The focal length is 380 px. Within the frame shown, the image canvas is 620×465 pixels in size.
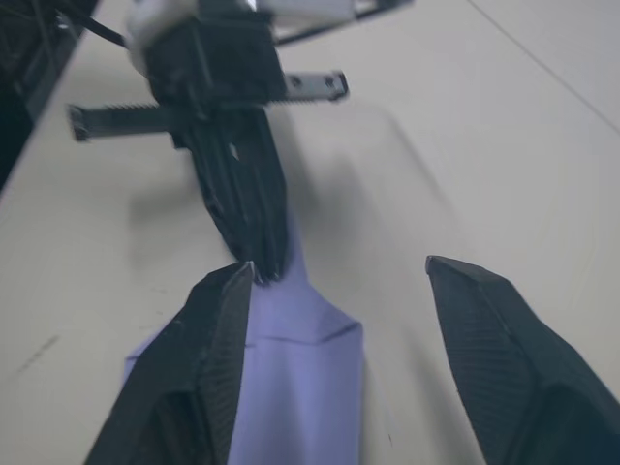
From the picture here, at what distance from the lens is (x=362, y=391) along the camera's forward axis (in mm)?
142

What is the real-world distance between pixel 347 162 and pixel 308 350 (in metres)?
0.116

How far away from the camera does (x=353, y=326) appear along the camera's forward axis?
156 mm

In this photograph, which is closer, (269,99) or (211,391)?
(211,391)

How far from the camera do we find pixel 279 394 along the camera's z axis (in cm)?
14.0

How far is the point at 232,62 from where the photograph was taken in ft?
0.441

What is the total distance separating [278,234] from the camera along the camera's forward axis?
0.499ft

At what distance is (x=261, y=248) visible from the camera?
14.8 cm

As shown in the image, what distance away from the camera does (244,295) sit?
91mm

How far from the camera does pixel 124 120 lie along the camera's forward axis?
0.146 m

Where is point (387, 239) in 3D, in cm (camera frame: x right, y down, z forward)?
(3.8, 0.5, 19.0)

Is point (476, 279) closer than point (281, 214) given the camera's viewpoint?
Yes

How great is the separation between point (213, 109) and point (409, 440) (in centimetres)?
14.0

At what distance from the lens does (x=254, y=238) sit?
0.146 meters

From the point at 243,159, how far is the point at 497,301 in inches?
4.23

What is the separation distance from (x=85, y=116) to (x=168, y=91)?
0.104 ft

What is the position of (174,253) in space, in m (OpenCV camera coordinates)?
(-0.063, 0.011, 0.176)

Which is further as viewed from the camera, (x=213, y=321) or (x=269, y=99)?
(x=269, y=99)

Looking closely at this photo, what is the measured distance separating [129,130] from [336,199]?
0.343 ft

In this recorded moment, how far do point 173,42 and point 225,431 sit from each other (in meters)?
0.126

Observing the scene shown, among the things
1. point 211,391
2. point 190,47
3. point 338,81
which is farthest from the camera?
point 338,81

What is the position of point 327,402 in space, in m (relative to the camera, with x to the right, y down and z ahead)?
(0.006, 0.063, 0.138)

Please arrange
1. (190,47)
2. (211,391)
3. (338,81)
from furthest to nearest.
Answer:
(338,81) > (190,47) > (211,391)
